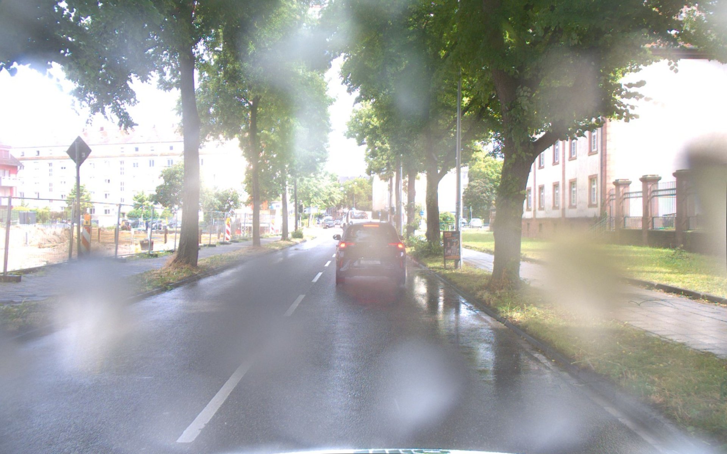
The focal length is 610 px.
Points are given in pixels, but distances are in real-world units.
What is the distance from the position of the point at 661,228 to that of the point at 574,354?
29411 mm

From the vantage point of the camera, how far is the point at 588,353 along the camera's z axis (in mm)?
6939

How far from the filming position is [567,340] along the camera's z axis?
25.0 ft

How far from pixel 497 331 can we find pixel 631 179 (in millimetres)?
32625

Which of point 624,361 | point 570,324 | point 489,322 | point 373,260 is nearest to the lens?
point 624,361

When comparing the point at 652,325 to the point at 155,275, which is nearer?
the point at 652,325

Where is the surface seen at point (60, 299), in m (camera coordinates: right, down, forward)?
(-6.39, 1.49, 12.61)

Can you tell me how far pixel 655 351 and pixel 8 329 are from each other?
8.49m

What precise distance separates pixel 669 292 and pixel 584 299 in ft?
6.77

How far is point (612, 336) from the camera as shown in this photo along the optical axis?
8.48 m

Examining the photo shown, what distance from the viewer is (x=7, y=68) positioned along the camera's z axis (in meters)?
7.25

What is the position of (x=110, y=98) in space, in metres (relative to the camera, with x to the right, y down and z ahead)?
(-8.50, -3.89, 20.07)

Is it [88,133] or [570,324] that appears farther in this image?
[88,133]

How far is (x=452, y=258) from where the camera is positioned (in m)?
19.9

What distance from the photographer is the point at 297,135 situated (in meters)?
42.1

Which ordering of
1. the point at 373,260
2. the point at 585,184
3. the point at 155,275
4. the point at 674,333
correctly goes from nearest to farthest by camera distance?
the point at 674,333 < the point at 373,260 < the point at 155,275 < the point at 585,184

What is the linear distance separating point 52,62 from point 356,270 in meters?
8.16

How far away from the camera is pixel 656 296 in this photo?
12445mm

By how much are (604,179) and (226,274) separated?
26841 mm

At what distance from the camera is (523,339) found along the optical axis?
8509mm

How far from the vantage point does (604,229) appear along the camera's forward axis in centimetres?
3827

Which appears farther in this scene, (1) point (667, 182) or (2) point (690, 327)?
(1) point (667, 182)

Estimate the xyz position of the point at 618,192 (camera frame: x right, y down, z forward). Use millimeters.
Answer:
(14752, -1774, 36193)
